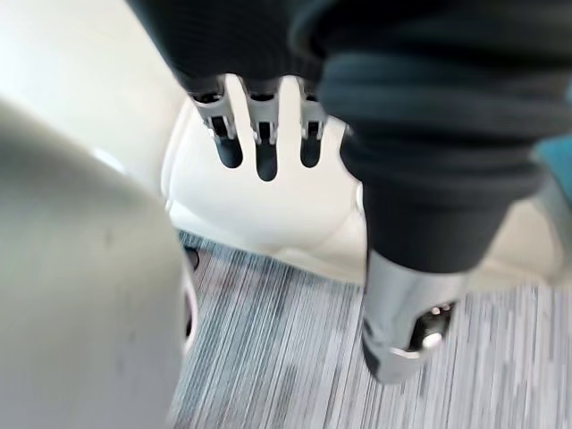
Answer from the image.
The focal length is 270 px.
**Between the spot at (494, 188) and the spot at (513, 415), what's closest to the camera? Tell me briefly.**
The spot at (494, 188) is closest.

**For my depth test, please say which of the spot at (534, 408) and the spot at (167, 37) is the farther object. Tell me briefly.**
The spot at (534, 408).

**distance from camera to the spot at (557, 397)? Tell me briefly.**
98.3 centimeters or so.

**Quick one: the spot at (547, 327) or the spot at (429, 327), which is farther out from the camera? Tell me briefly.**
The spot at (547, 327), by depth.

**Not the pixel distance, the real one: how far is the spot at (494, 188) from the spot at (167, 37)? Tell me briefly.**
Straight line: 7.8 centimeters.

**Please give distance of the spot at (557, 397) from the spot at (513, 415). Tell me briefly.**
The distance is about 29.3 centimeters.

